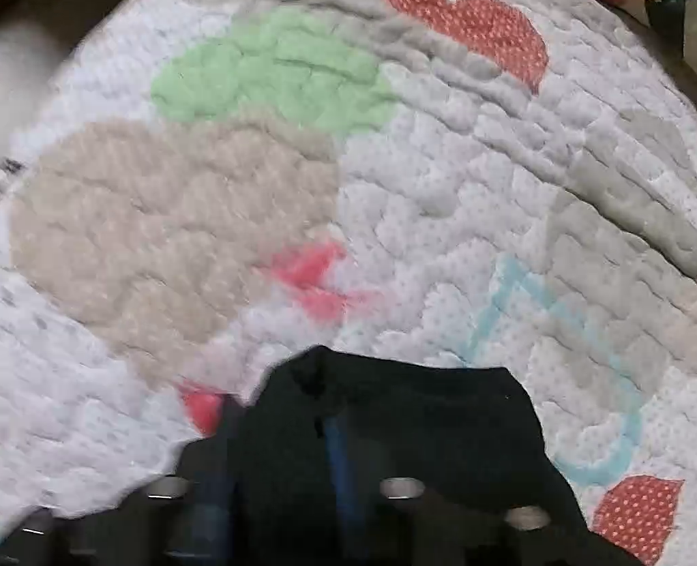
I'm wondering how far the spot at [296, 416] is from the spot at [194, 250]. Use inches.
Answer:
about 2.6 in
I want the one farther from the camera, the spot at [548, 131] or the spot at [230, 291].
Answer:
the spot at [548, 131]
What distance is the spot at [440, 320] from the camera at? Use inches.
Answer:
about 5.7 in
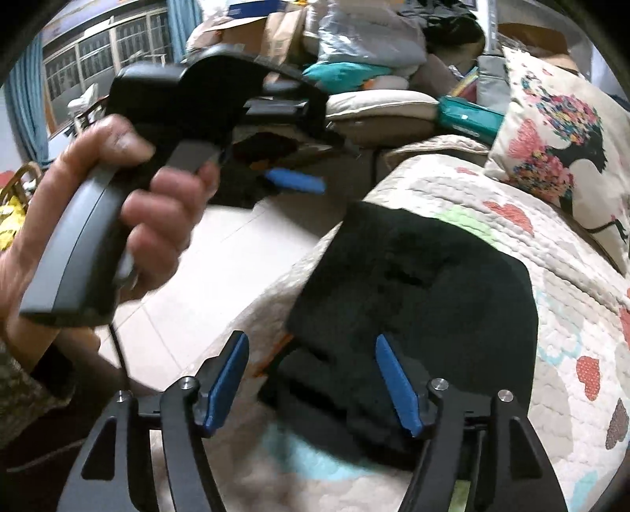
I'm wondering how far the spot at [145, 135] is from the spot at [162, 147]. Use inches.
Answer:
about 0.6 in
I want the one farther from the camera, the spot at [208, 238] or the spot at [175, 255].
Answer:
the spot at [208, 238]
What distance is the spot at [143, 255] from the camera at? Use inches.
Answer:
about 2.9 in
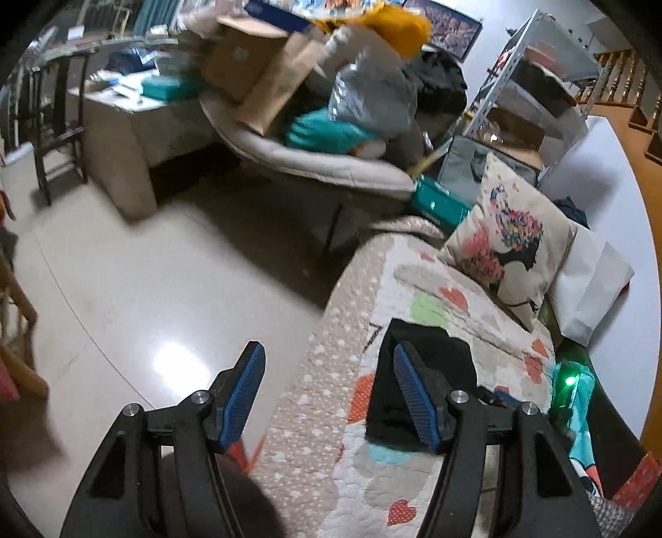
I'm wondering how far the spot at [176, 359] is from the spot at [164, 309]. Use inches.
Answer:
about 6.5 in
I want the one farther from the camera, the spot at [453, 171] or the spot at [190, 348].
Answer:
the spot at [453, 171]
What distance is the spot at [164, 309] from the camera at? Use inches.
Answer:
about 25.0 in
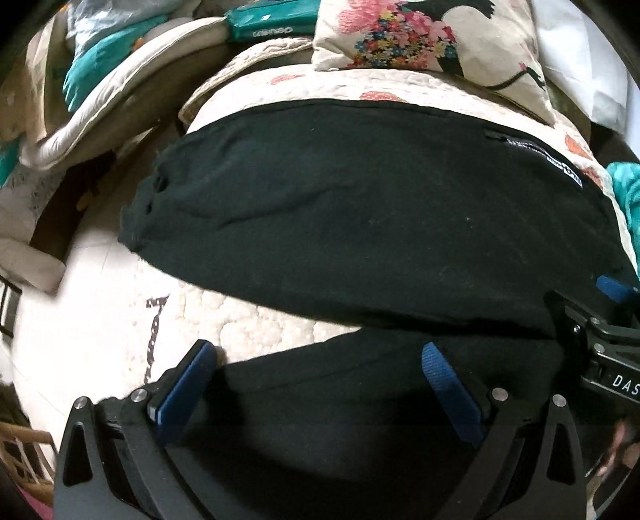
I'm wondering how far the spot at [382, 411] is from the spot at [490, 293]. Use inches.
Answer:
about 2.9 in
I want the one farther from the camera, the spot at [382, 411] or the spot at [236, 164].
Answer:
the spot at [236, 164]
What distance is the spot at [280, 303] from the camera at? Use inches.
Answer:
about 4.6 in
